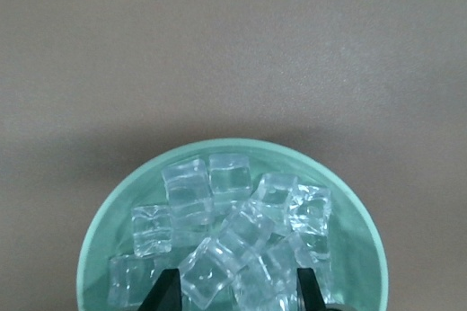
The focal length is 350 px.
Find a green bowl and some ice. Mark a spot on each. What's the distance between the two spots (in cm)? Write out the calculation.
Green bowl: at (355, 244), depth ≈ 16.4 cm
Ice: at (189, 197), depth ≈ 16.7 cm
Gap in the image plane ≈ 8.2 cm
Depth gap = 16.7 - 16.4 = 0.3 cm
Distance = √(gap in the image plane² + depth gap²) = √(8.2² + 0.3²) = 8.2 cm
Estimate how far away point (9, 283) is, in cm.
20.5
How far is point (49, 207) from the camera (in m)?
0.200
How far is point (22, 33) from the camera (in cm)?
18.7
